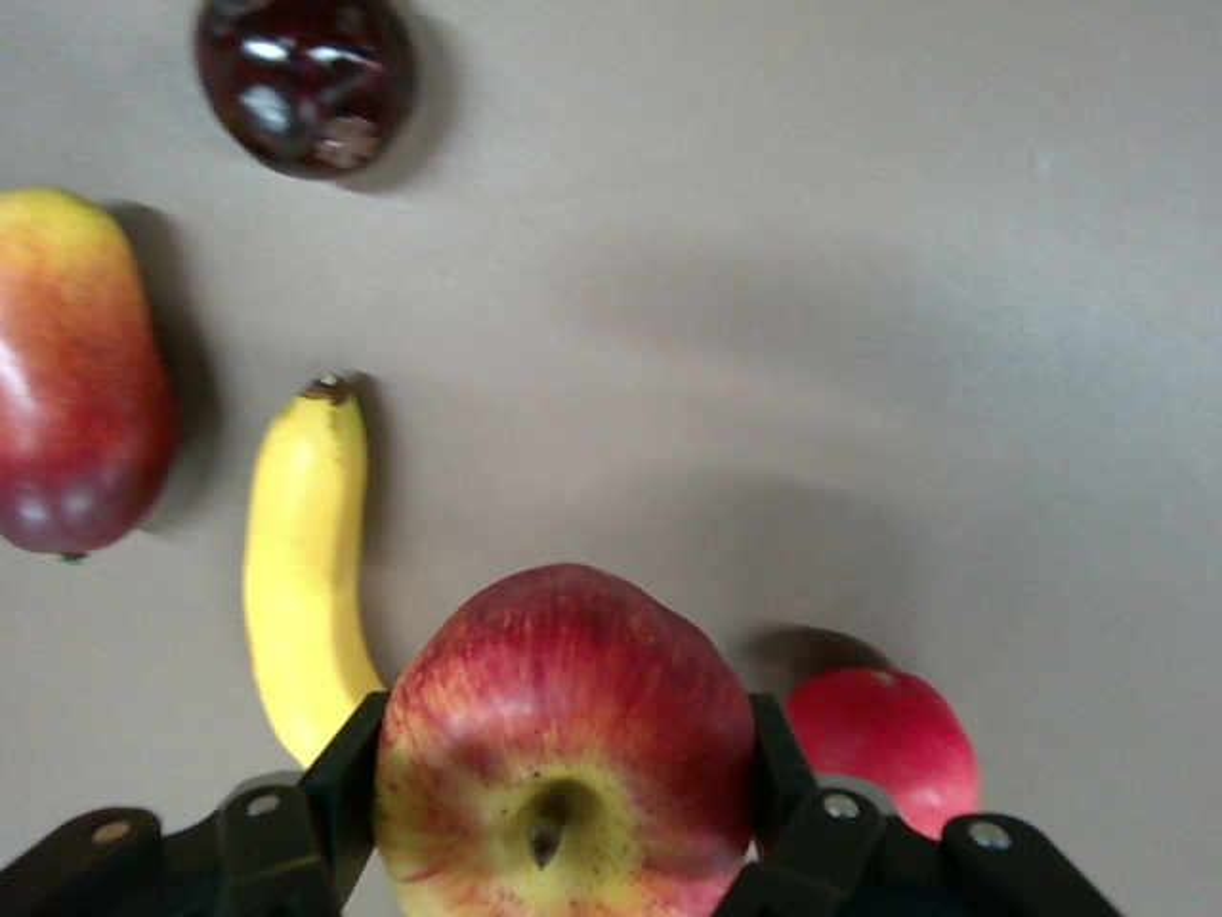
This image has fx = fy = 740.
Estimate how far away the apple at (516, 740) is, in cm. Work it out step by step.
Actual size: about 6.7 cm
Edge pixels: (380, 740), (753, 740)
Size in pixels = 753 - 380 = 373 px
Depth = focal length * actual size / size in pixels = 740 * 6.7 / 373 = 13.3 cm
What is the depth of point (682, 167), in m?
0.25
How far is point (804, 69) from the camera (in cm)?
24.1
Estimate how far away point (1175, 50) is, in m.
0.24
